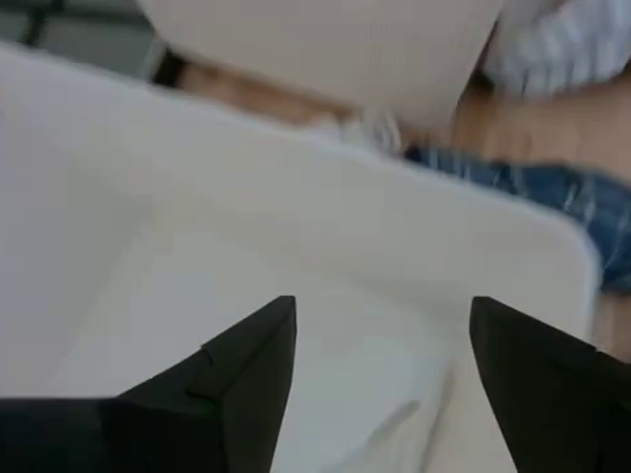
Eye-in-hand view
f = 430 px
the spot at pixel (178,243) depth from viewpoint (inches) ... 17.2
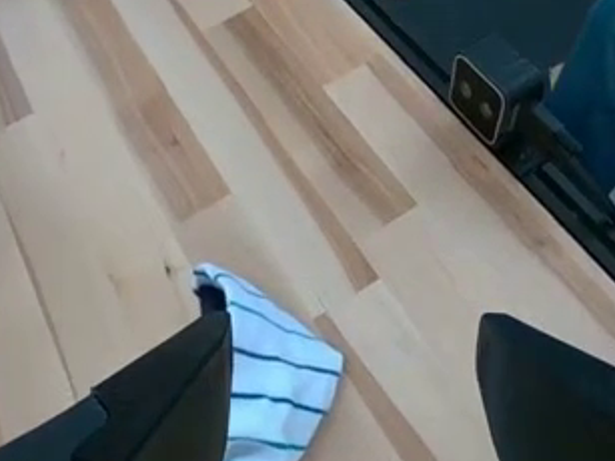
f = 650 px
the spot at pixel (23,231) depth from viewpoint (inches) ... 16.4
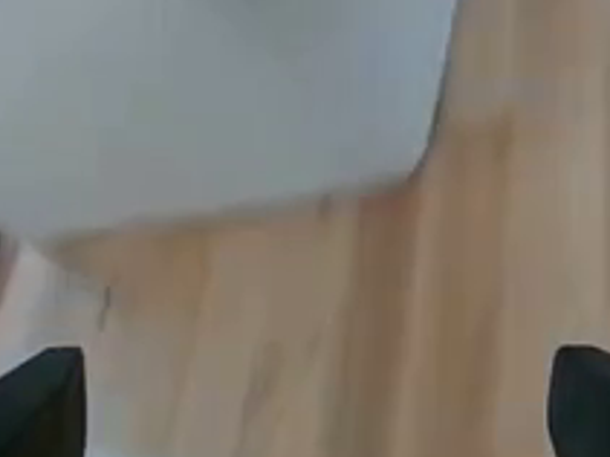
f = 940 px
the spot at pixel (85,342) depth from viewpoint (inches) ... 21.6
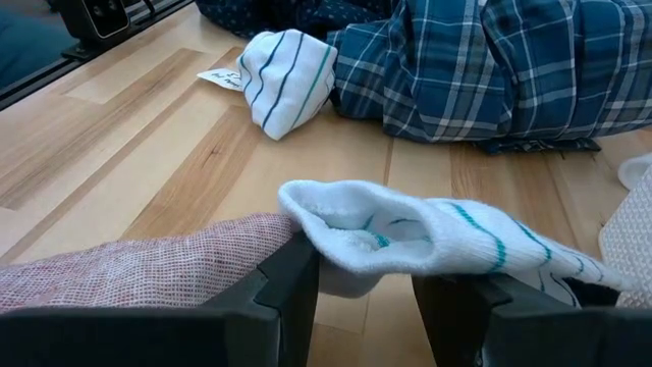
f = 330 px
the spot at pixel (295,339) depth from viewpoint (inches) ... 2.8
